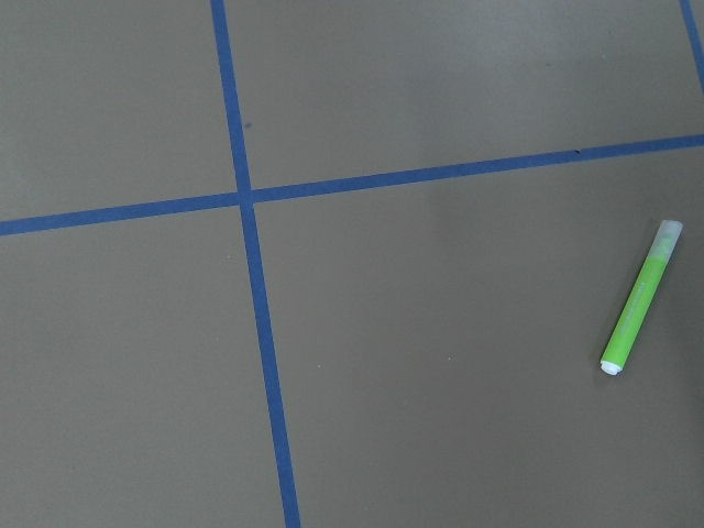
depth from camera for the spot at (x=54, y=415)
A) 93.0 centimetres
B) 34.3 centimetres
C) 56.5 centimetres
B
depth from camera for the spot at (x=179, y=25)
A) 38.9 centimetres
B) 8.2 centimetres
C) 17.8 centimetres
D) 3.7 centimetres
A
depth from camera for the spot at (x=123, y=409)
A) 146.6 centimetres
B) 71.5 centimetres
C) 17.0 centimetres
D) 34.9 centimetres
D
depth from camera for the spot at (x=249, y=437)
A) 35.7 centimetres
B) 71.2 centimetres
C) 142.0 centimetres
A
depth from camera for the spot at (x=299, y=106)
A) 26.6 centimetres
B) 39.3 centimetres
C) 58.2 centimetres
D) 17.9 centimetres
B
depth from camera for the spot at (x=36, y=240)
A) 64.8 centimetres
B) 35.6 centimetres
B
